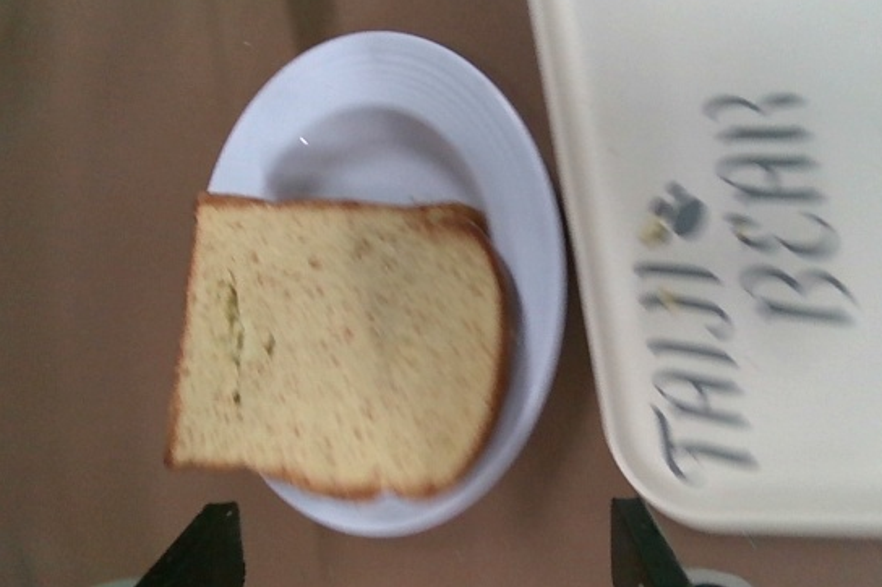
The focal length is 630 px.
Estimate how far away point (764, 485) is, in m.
0.210
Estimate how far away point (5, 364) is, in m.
0.578
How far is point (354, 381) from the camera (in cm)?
23.8
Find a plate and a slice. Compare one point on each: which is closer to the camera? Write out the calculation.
Plate: pixel (376, 115), depth ≈ 28.7 cm
Slice: pixel (344, 362), depth ≈ 24.1 cm
Comparison: 24.1 < 28.7
Answer: slice
